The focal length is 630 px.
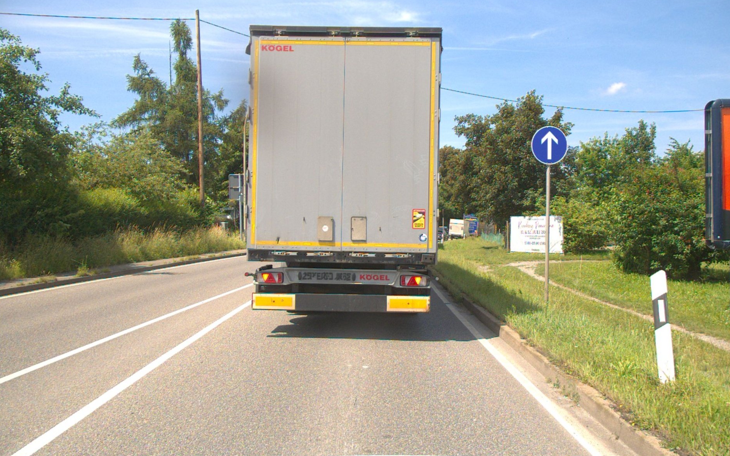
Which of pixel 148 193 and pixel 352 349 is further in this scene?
pixel 148 193

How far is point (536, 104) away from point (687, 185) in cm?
1767

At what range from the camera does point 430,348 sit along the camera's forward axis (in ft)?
25.9

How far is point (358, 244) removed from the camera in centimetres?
823

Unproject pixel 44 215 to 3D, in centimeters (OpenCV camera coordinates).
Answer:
(-900, -34, 1766)

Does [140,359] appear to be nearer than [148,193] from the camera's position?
Yes

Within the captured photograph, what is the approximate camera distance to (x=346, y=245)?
8.23 meters

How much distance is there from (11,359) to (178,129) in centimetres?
3322

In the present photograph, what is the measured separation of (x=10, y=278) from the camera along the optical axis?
15.1 m

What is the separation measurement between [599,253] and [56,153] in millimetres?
23358

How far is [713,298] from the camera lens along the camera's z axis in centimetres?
1414

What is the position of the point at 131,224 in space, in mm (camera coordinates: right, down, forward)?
(-8778, -119, 23613)

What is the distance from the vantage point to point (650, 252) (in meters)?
19.9

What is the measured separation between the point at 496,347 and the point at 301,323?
120 inches

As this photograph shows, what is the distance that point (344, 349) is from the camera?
7.69m

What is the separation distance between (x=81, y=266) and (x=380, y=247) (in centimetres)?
1308

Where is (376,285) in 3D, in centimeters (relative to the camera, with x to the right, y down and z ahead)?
(16, 76, 875)

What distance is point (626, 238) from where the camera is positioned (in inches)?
813

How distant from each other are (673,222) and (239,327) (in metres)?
14.1

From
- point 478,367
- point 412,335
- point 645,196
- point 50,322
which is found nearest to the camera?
point 478,367

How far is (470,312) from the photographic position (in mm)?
11254

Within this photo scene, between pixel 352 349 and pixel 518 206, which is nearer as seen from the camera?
pixel 352 349

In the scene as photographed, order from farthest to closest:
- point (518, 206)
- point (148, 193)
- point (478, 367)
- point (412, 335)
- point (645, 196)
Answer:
point (518, 206), point (148, 193), point (645, 196), point (412, 335), point (478, 367)
